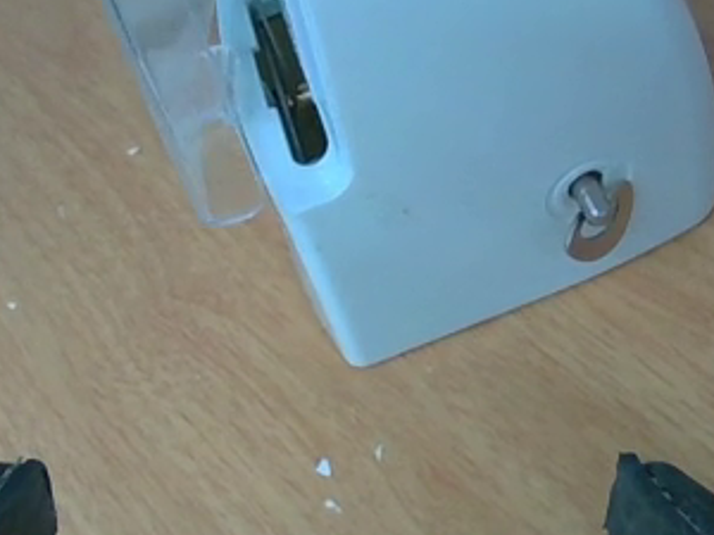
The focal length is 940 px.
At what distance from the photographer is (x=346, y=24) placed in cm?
16.6

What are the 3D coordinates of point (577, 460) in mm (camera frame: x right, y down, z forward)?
(50, 43, 218)

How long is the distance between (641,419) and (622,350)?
0.056 feet

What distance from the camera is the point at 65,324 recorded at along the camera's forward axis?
27.7 centimetres

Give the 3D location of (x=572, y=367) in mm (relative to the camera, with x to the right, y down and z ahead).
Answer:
(51, 23, 228)

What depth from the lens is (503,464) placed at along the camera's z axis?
0.222m

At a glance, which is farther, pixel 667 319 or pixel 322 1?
pixel 667 319

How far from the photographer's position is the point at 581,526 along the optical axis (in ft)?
0.694

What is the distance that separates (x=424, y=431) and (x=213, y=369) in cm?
6.2

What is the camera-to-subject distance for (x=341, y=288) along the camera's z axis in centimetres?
21.8

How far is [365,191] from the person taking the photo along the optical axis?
0.196 metres

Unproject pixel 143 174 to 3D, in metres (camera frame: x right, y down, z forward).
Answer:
(-0.068, -0.030, 0.295)

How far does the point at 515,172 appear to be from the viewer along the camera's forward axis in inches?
7.79

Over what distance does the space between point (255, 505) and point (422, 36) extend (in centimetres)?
12.5

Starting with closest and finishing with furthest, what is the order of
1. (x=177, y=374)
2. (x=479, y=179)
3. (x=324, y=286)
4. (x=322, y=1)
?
(x=322, y=1) < (x=479, y=179) < (x=324, y=286) < (x=177, y=374)

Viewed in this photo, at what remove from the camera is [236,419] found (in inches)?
9.71

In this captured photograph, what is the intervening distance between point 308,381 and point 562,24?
4.59 inches

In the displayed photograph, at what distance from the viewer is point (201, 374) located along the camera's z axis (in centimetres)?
25.6

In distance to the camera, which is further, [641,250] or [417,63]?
[641,250]

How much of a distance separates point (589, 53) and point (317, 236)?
6.9cm

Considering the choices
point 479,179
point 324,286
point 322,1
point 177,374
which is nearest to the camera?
point 322,1

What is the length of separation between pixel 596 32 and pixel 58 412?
0.585 ft
